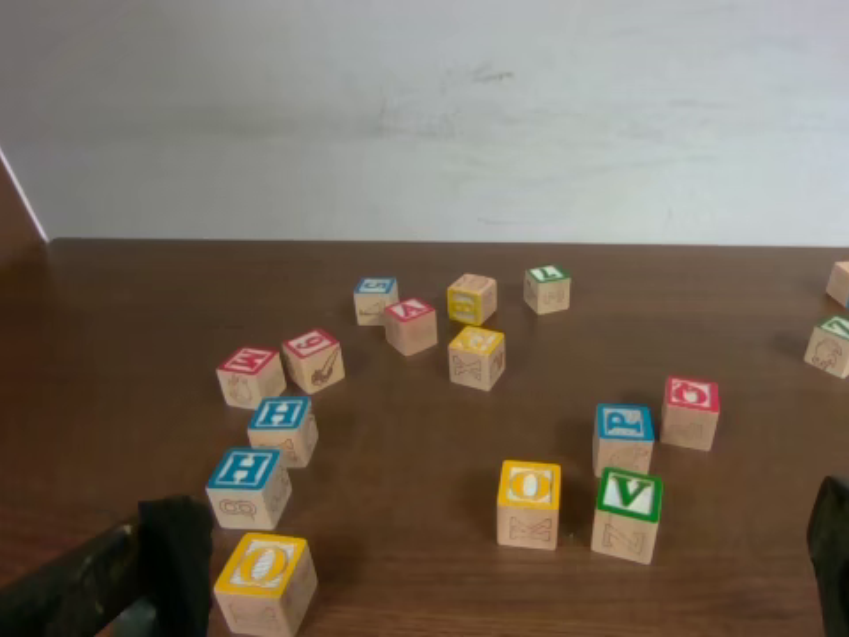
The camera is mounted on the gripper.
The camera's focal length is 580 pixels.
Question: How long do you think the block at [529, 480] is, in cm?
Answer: 4.2

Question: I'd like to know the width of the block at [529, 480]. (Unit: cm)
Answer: 2.9

